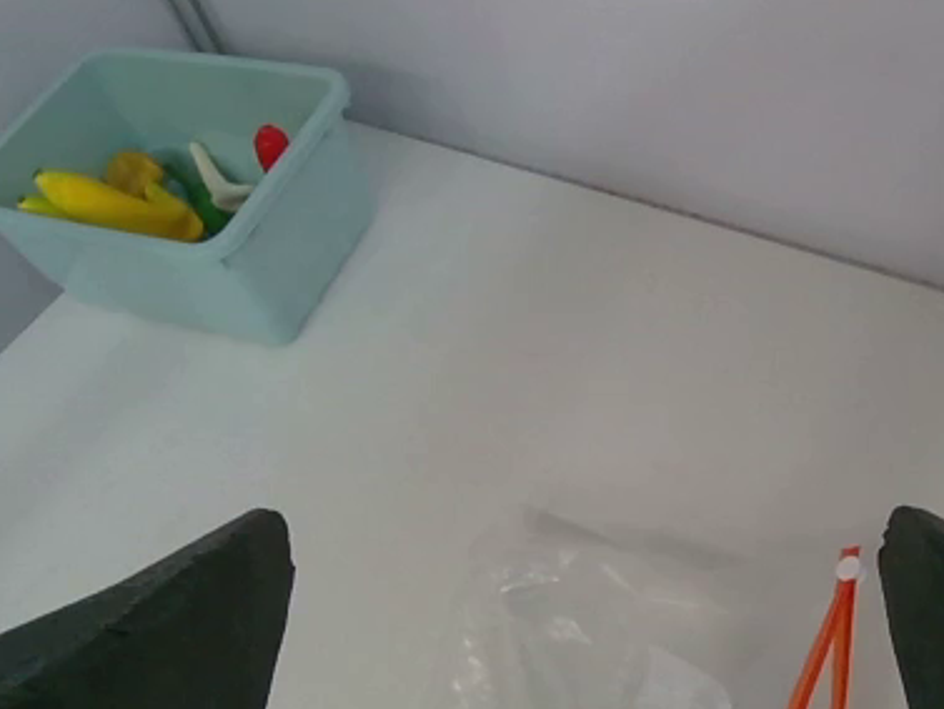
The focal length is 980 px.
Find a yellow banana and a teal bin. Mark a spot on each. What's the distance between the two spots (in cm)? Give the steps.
Yellow banana: pixel (91, 201), depth ≈ 77.1 cm
Teal bin: pixel (251, 281), depth ≈ 74.9 cm
Difference in the image plane ≈ 15.2 cm
Depth difference = 77.1 - 74.9 = 2.2 cm
Total distance = √(difference in the image plane² + depth difference²) = √(15.2² + 2.2²) = 15.4 cm
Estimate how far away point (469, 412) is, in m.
0.762
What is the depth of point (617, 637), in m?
0.638
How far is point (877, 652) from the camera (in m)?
0.596
